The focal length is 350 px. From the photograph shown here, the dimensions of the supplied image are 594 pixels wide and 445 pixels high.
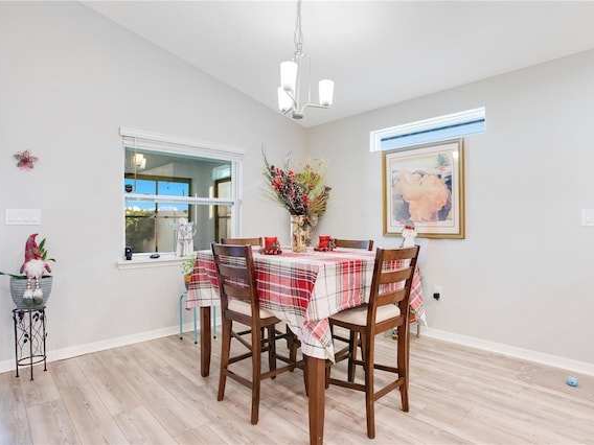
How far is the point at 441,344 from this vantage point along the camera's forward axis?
3194 millimetres

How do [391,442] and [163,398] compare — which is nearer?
[391,442]

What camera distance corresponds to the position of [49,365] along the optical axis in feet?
9.30

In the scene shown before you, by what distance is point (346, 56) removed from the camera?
3061 millimetres

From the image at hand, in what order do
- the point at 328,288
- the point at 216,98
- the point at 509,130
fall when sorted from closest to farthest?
1. the point at 328,288
2. the point at 509,130
3. the point at 216,98

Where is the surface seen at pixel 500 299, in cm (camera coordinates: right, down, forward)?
(173, 65, 295)

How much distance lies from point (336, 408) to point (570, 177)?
7.82ft

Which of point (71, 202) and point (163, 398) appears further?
point (71, 202)

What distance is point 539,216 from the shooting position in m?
2.74

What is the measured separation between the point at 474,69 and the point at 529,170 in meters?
0.96

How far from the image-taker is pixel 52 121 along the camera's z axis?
2.93 m

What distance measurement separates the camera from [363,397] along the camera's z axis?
224 centimetres

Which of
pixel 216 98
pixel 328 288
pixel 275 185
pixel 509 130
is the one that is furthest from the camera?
pixel 216 98

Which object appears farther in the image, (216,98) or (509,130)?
(216,98)

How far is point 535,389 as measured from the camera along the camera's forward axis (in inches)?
90.0

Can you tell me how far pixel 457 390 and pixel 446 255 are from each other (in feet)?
4.36

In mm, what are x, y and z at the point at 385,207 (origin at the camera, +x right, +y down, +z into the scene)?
(950, -162, 3760)

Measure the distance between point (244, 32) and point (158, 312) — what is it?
2683mm

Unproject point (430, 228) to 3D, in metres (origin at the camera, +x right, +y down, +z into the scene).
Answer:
(1.29, 0.06, 3.38)

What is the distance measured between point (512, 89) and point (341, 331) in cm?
267

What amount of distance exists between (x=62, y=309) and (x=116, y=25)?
2502 millimetres

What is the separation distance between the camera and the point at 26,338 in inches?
109

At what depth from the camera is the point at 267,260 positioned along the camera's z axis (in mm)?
1968
